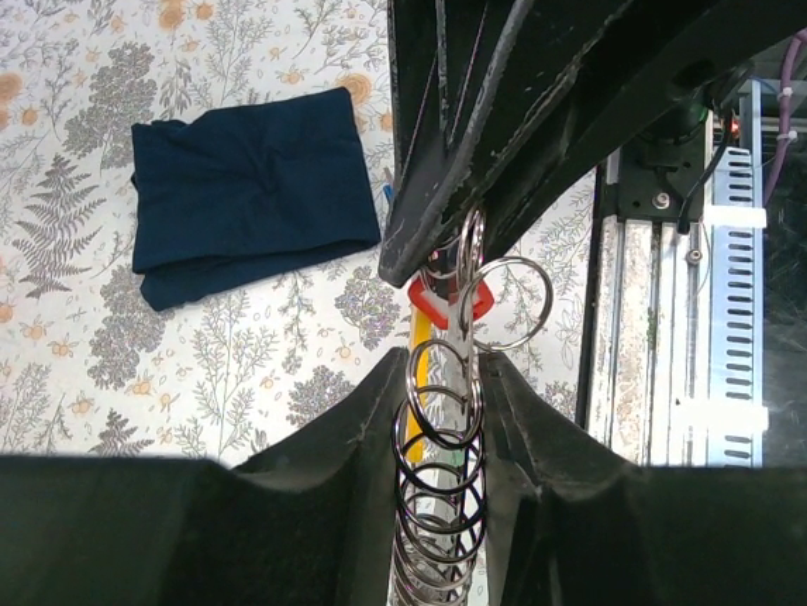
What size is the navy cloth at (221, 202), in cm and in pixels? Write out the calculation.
Actual size ≈ 21.2 cm
Edges: (138, 219), (366, 175)
Apparent size = √((366 - 138)² + (219 - 175)²) = 232 px
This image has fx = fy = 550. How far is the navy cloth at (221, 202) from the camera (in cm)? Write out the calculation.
Distance = focal length · actual size / apparent size = 550 · 21.2 / 232 = 50.3 cm
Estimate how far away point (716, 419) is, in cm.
41.8
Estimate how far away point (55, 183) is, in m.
0.56
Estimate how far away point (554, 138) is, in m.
0.12
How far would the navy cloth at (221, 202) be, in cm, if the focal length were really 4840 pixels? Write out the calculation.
Distance = focal length · actual size / apparent size = 4840 · 21.2 / 232 = 442.3 cm
